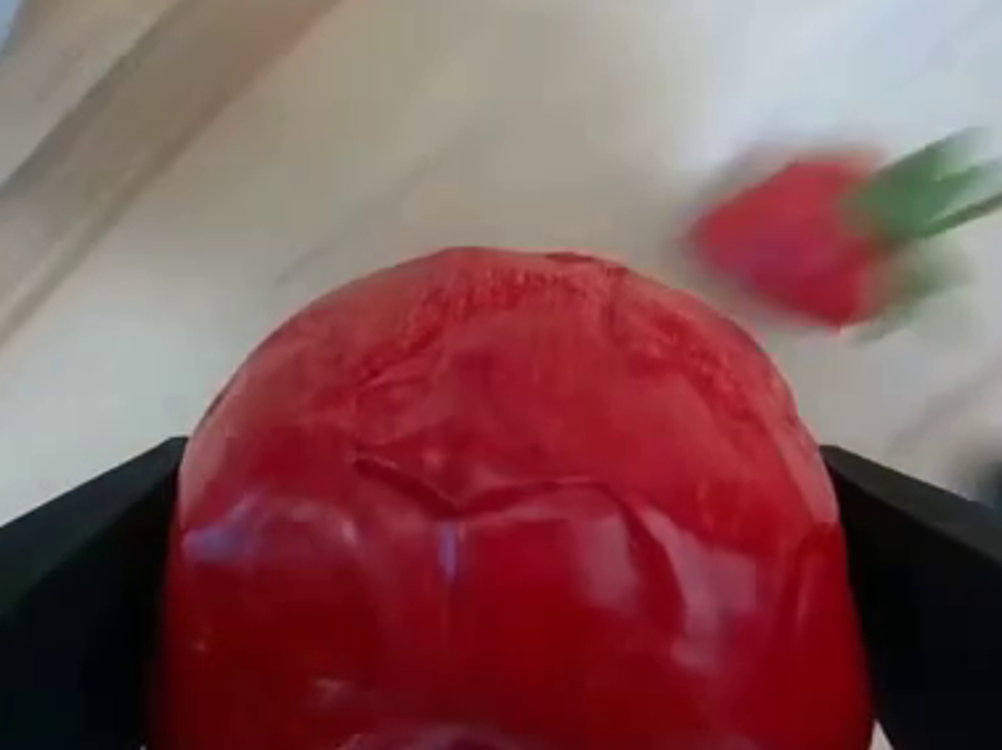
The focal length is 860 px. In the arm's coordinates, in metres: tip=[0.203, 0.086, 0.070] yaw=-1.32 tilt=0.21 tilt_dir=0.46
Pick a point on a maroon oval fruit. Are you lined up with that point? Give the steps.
Maroon oval fruit: pixel (507, 600)
Where the gripper would land: (503, 478)
Offset right in the image ≈ -0.001 m
Offset up in the image ≈ 0.004 m
Image right, in the arm's axes = (cos(yaw), sin(yaw)) = (cos(-1.32), sin(-1.32)) = (0.248, -0.969)
Image up, in the arm's axes = (-sin(yaw), cos(yaw)) = (0.969, 0.248)
Move = offset right * image right + offset up * image up = -0.001 * (0.248, -0.969) + 0.004 * (0.969, 0.248) = (0.004, 0.002) m
Target = tip + move = (0.203, 0.086) + (0.004, 0.002) = (0.207, 0.088) m
Distance to move = sqrt(0.004^2 + 0.002^2) = 0.004 m
Lined up (within 0.02 m)? 0.004 < 0.02, so yes
